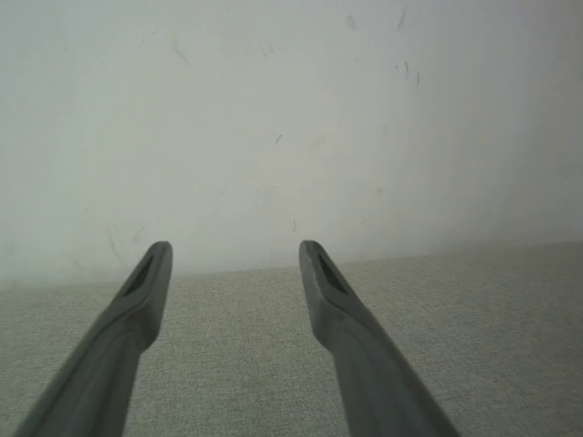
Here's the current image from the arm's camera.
How far from the camera would you say the white wall at (249, 106) is? Tell me briefly.
=> Its depth is about 0.400 metres.
Okay, pixel (10, 238) versus pixel (463, 284): which one's closer to the camera? Tell me briefly.
=> The nearer one is pixel (463, 284).
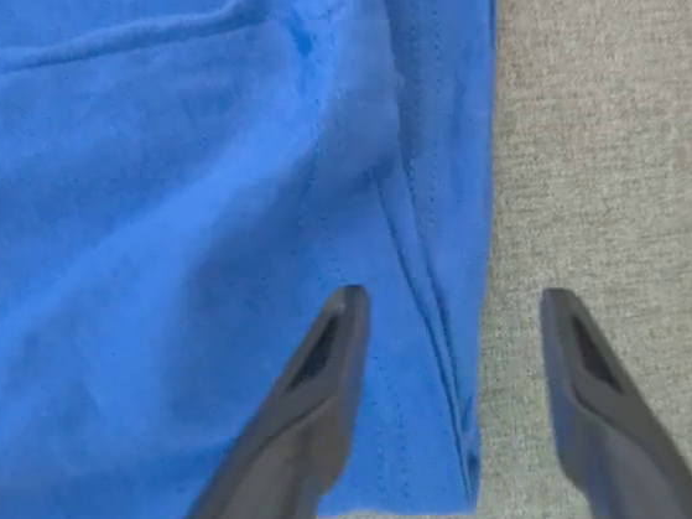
How far from the camera would you say pixel (196, 465) is? Tell me briefly.
=> Its depth is about 0.139 metres.
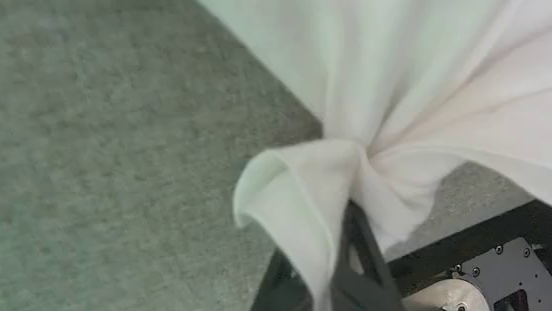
How far from the camera would you say pixel (164, 118) is? Tell me briefly.
=> Its depth is about 0.094 metres.
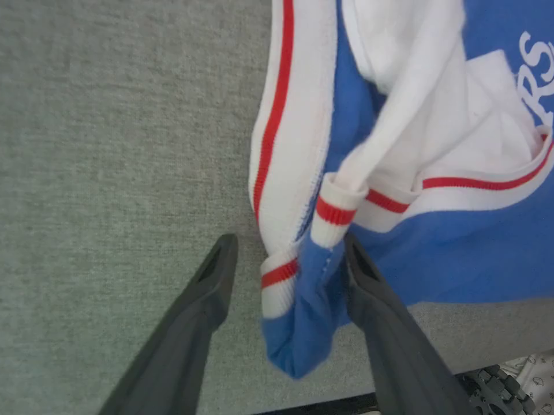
How far from the camera would you say pixel (54, 351) is? Tell me briefly.
=> Its depth is about 0.100 metres.
